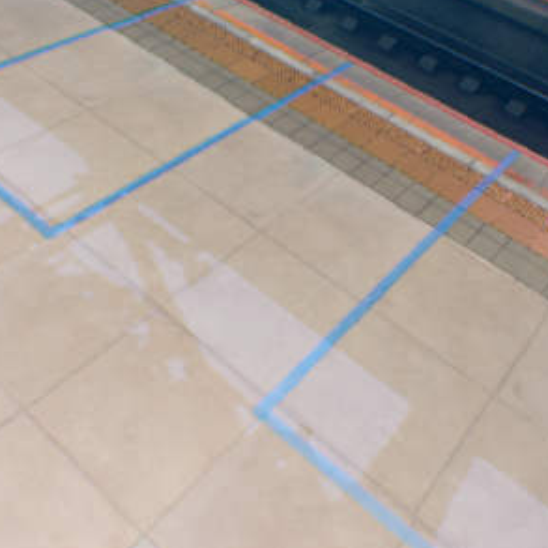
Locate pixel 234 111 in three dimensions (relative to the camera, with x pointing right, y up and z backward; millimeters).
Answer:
(-528, 2263, -8205)

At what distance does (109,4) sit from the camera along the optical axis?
976 centimetres

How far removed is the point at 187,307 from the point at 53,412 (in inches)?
60.6

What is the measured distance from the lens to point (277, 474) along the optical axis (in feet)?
16.5

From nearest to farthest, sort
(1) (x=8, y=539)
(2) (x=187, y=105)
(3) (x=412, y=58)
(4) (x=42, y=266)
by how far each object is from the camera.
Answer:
(1) (x=8, y=539), (4) (x=42, y=266), (2) (x=187, y=105), (3) (x=412, y=58)

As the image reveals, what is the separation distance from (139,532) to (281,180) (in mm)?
4276

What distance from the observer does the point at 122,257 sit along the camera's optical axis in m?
6.35

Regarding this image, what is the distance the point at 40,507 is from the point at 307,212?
406 centimetres

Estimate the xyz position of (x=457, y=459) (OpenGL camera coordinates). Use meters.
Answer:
(1.62, -1.61, -5.26)

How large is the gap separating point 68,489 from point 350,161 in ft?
16.6

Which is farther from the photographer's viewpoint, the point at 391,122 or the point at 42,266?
the point at 391,122

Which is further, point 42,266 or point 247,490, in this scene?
point 42,266

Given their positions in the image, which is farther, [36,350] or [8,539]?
[36,350]

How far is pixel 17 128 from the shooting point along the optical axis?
7497 millimetres

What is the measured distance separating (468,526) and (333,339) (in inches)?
79.2

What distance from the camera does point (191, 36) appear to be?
939cm

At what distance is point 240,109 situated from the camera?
27.2 ft

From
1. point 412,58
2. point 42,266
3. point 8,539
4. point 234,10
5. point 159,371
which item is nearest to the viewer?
point 8,539

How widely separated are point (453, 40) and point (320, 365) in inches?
377

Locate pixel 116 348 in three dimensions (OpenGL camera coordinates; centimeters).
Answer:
(-144, -68, -565)

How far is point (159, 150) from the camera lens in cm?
750

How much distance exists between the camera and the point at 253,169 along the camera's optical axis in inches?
294

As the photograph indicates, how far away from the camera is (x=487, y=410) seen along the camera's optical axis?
5.60 metres
